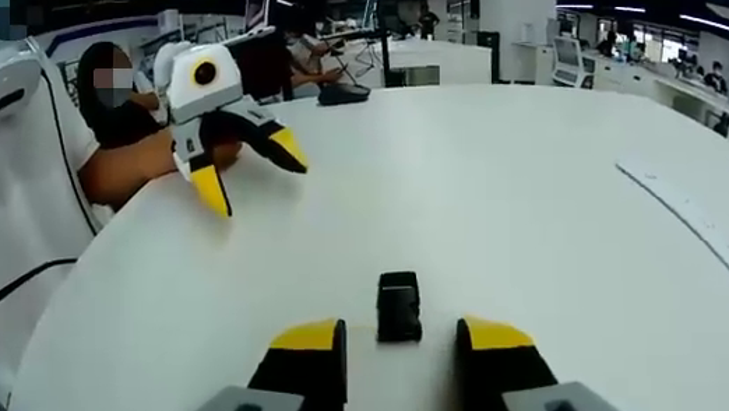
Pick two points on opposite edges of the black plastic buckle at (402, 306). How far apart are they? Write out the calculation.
True size ~ 2.1 cm
Edge pixels: (377, 308), (419, 306)
Size in the image = sqrt((419 - 377)**2 + (308 - 306)**2) = 42 px
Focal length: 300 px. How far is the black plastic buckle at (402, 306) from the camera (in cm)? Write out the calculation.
Distance = focal length * true size / size in the image = 300 * 2.1 / 42 = 15.0 cm
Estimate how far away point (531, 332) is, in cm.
13.6
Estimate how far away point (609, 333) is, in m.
0.126
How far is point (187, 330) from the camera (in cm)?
13.0
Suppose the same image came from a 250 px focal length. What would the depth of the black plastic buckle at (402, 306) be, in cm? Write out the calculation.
Distance = focal length * true size / size in the image = 250 * 2.1 / 42 = 12.5 cm
